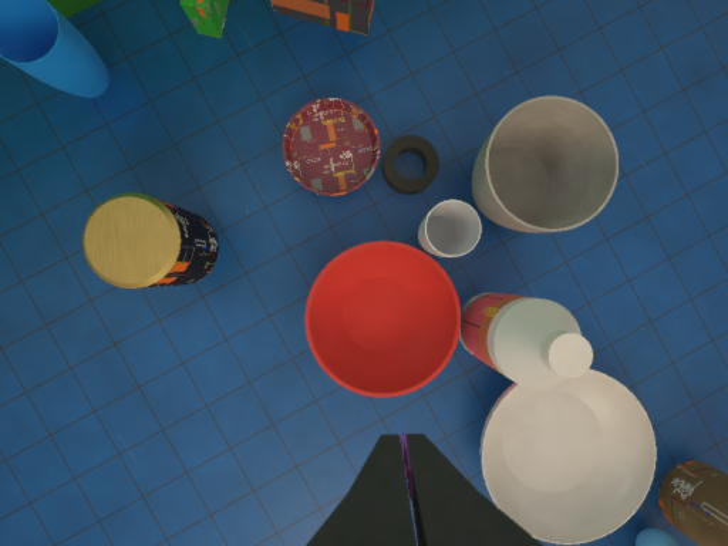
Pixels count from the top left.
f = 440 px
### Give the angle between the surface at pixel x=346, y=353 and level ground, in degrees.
46

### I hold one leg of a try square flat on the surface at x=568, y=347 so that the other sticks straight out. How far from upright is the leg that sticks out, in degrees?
0

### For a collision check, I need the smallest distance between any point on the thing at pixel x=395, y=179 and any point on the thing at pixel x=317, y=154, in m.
0.004

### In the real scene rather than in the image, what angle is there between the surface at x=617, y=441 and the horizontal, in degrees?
31

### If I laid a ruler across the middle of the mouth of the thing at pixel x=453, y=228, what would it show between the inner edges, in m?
0.047

